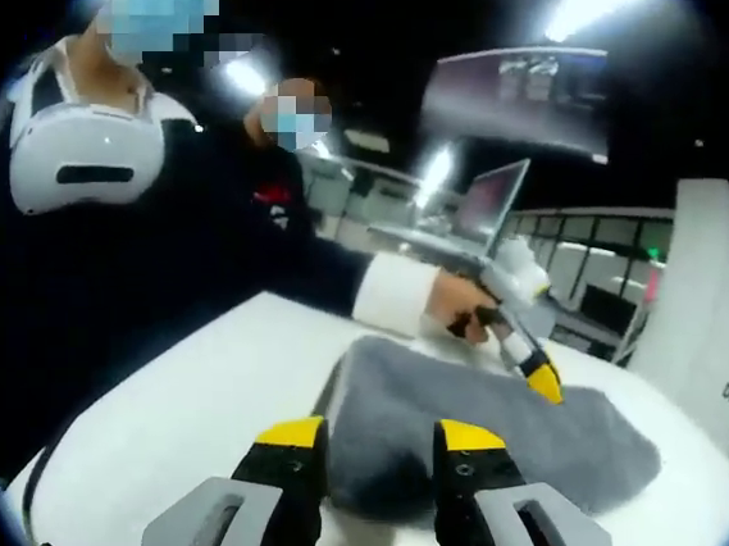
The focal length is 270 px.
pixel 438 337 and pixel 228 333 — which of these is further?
pixel 438 337

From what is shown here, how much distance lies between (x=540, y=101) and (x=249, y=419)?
29.92 inches

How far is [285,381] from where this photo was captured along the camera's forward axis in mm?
186

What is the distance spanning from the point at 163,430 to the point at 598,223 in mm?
4810

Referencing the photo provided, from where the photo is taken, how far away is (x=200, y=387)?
5.67 inches

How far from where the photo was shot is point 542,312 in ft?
5.859

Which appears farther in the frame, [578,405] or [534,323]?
[534,323]

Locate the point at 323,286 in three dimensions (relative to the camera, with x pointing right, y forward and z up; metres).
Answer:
(-0.052, 0.342, -0.017)

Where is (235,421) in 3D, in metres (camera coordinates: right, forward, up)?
(-0.078, 0.131, -0.086)

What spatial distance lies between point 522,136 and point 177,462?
2.440ft

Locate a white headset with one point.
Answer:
(86, 158)

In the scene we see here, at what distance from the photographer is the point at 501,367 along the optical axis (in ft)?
1.066

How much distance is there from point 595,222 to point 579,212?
0.464 m

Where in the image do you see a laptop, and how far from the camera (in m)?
[490,196], 0.613 m

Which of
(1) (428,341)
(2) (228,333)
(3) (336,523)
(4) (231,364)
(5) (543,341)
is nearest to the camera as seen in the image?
(3) (336,523)

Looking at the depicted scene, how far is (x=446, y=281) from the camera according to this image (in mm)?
326

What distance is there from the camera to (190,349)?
0.177 m

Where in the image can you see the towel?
(509, 433)

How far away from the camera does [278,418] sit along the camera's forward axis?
14.7 cm

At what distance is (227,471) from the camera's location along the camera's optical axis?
0.096 m
